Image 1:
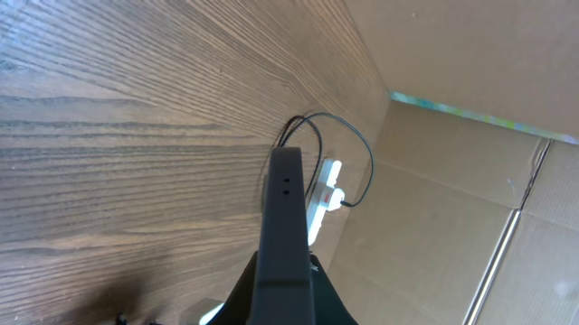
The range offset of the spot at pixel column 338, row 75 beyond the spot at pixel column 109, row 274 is 29.2cm.
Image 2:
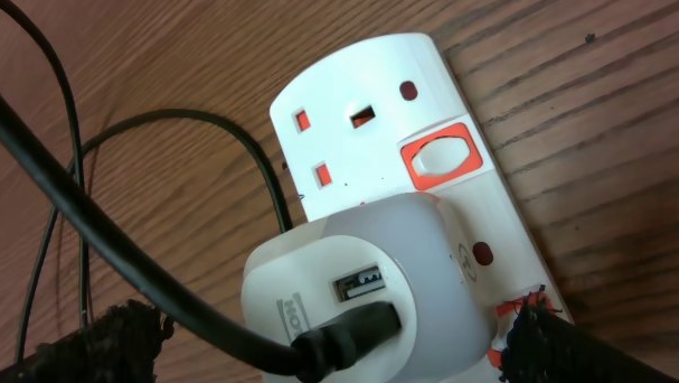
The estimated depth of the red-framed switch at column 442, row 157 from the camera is 11.1cm.
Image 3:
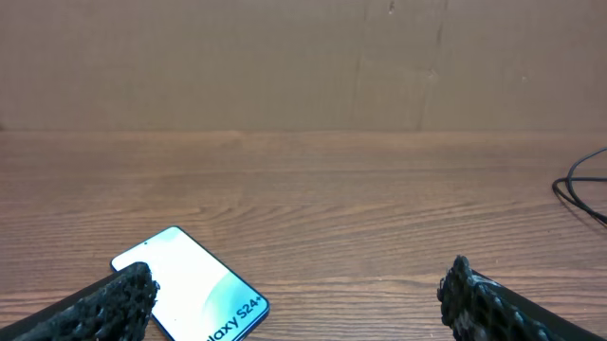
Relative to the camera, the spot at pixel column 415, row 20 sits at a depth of 54.8cm.
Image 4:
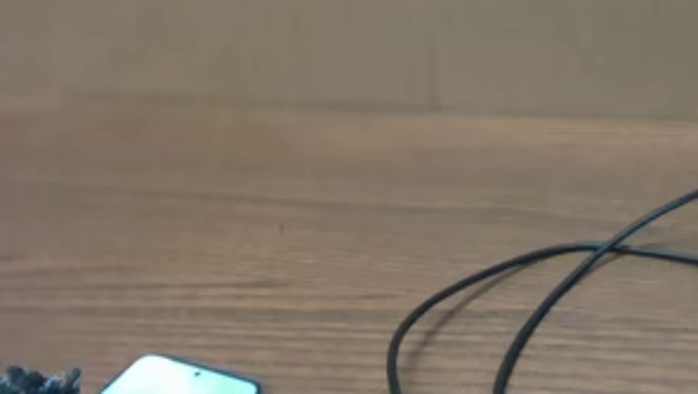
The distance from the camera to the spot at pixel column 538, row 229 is 47.3cm.
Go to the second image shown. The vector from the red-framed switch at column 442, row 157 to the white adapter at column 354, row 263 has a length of 4.7cm.
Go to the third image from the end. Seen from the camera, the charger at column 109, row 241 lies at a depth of 5.6cm.
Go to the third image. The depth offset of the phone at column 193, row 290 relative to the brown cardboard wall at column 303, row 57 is -28.9cm.
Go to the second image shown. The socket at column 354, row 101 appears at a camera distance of 12.3cm.
